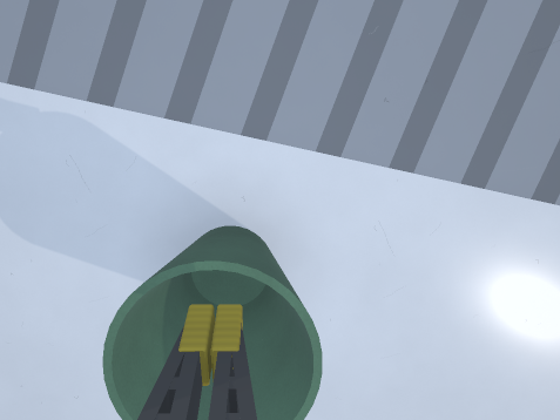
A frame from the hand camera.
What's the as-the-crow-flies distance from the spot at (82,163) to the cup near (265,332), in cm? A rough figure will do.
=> approx. 14 centimetres
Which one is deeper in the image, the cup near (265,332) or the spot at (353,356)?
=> the spot at (353,356)
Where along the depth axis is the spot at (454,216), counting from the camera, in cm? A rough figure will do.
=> approx. 25 centimetres
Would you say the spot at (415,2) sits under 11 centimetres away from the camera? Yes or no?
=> no
